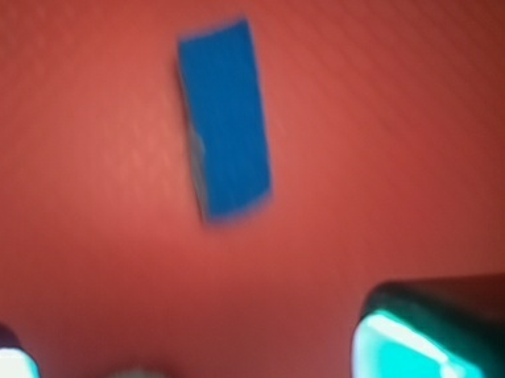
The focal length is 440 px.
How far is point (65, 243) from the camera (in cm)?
17.2
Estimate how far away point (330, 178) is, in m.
0.18
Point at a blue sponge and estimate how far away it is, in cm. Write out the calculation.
Location: (230, 153)
Edges: (214, 31), (237, 213)
Apparent span = sqrt((237 - 214)**2 + (213 - 31)**2) = 183 px
Actual span ~ 6.6 cm
Distance = focal length * actual span / apparent span = 440 * 6.6 / 183 = 15.9 cm
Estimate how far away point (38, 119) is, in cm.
17.3
